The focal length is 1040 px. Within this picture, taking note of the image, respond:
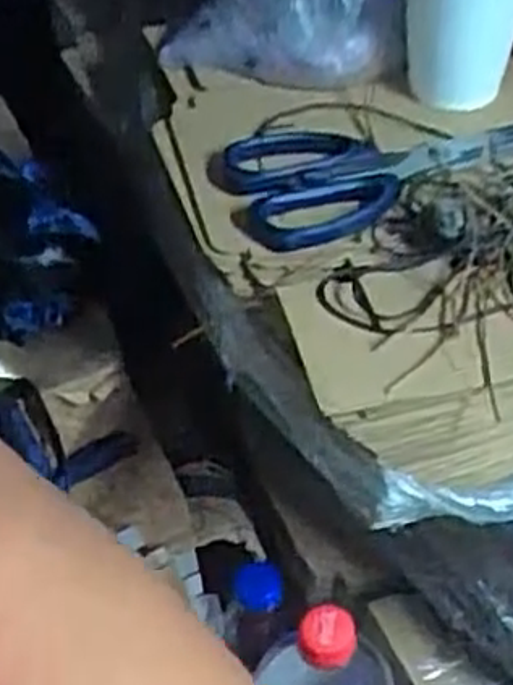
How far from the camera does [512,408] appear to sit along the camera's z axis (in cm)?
44.8

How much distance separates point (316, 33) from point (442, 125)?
8.9 centimetres

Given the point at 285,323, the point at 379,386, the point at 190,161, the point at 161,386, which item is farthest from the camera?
the point at 161,386

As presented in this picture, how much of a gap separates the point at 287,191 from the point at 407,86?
136 mm

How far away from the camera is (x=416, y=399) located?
443 mm

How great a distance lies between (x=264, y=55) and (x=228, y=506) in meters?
0.287

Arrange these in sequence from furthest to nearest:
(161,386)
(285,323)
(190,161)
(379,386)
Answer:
(161,386), (190,161), (285,323), (379,386)

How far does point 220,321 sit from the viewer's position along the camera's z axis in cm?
50.7

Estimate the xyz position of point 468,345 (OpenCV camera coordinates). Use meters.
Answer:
(0.092, 0.002, 0.456)

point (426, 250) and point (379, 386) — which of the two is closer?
point (379, 386)

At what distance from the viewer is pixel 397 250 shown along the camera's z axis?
19.69 inches

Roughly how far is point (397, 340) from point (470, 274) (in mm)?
52

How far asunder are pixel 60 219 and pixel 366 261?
19.7cm

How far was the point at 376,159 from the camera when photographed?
0.539 meters

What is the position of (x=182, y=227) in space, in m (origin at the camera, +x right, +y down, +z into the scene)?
(-0.041, -0.062, 0.585)

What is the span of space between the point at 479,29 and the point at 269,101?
11.9 cm

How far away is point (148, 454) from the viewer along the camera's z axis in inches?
24.25

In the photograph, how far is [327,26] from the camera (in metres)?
0.607

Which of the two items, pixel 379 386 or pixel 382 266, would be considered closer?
pixel 379 386

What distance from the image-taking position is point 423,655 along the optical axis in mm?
634

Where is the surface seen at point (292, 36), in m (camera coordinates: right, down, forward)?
(0.020, -0.168, 0.604)

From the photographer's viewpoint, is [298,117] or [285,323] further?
[298,117]

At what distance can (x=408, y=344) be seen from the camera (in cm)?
45.8
